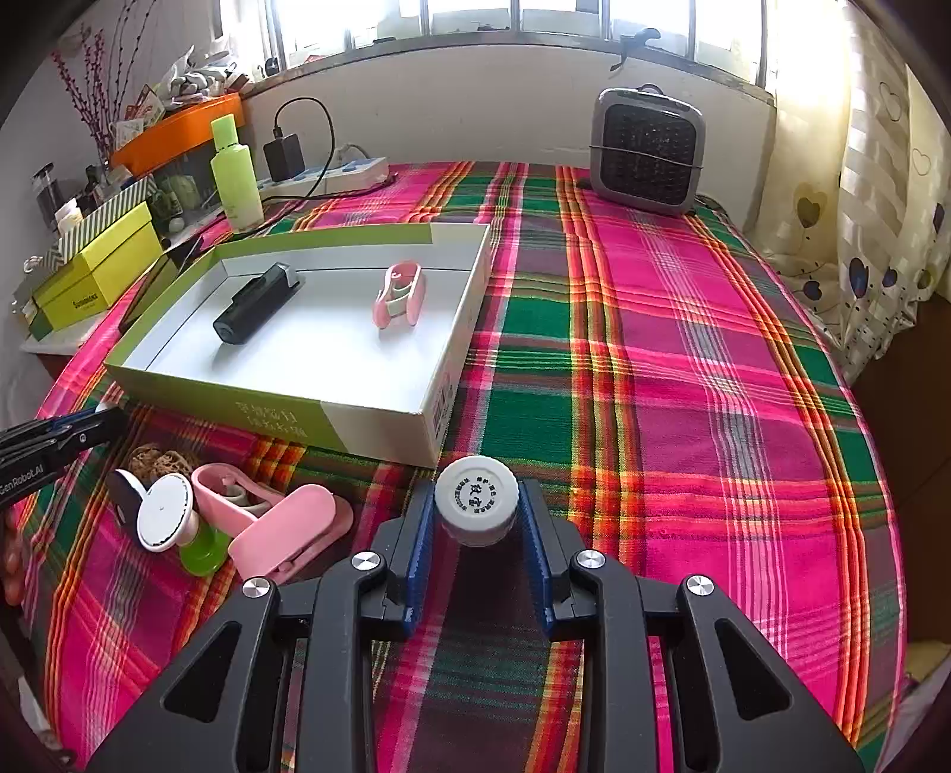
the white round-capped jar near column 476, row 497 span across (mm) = 27
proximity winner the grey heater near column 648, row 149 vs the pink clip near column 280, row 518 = pink clip
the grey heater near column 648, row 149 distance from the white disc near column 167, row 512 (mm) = 442
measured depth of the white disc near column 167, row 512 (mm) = 96
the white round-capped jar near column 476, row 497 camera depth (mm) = 113
